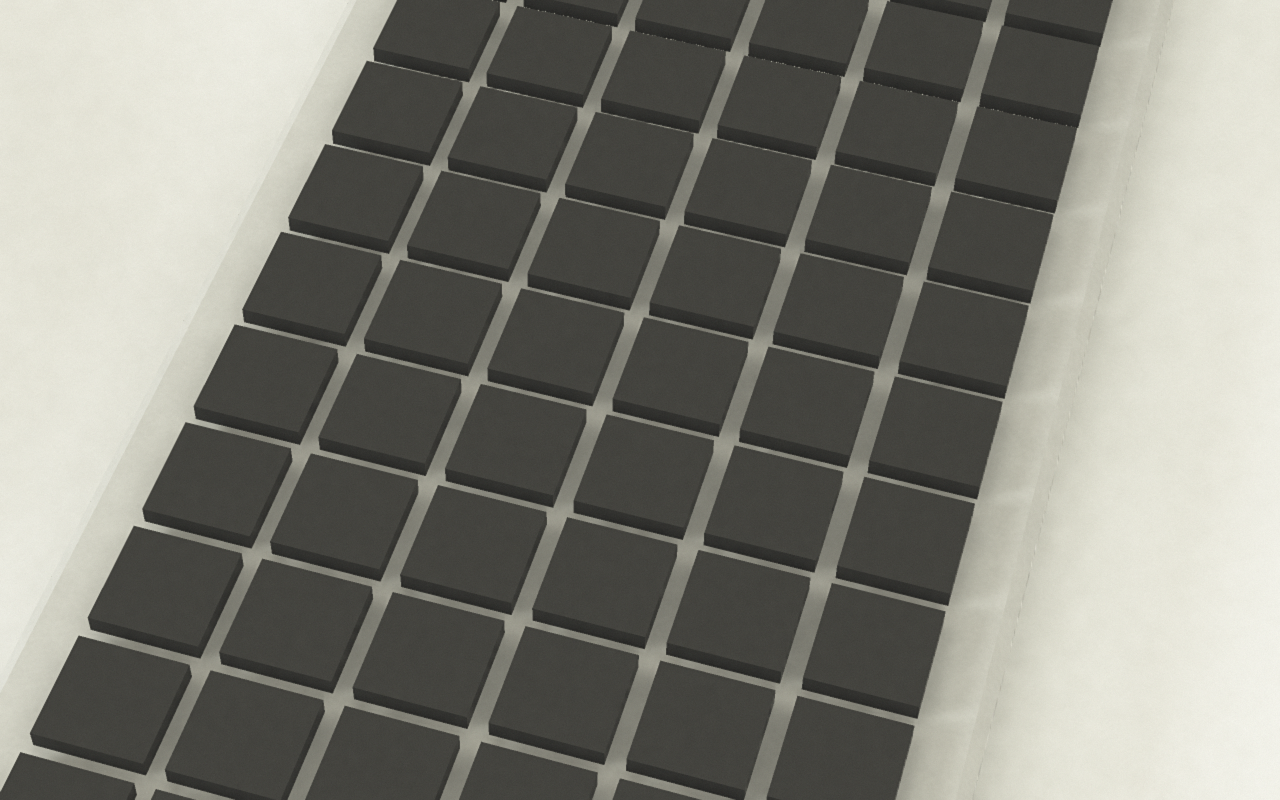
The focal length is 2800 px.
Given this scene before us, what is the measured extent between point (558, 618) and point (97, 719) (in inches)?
2.47

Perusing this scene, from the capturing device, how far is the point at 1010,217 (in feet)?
1.400

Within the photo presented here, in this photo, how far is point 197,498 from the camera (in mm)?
391

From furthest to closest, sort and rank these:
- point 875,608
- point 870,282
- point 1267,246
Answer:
point 1267,246, point 870,282, point 875,608

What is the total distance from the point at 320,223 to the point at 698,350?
0.203ft

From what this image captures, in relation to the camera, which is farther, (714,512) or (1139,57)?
(1139,57)

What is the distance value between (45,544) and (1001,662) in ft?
0.455

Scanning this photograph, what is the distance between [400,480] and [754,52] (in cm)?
10.2

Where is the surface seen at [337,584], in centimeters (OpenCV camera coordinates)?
(-4.1, 2.5, 38.3)

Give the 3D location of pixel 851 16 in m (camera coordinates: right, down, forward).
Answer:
(0.034, -0.062, 0.453)

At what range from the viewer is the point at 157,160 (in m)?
0.454

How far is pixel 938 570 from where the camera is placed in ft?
1.266

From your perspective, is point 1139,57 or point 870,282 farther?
point 1139,57

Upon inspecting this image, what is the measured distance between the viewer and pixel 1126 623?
0.401 meters

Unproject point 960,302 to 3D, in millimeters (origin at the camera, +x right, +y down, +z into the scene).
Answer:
(48, -14, 416)

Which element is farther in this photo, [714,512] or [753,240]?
[753,240]

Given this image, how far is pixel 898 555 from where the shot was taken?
387mm

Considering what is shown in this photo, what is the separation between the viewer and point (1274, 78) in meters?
0.470

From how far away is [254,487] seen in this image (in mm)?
393

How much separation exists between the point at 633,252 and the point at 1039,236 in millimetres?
62

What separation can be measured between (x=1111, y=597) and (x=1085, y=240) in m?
0.058

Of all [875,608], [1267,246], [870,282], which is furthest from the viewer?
[1267,246]

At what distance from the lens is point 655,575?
38.5 centimetres
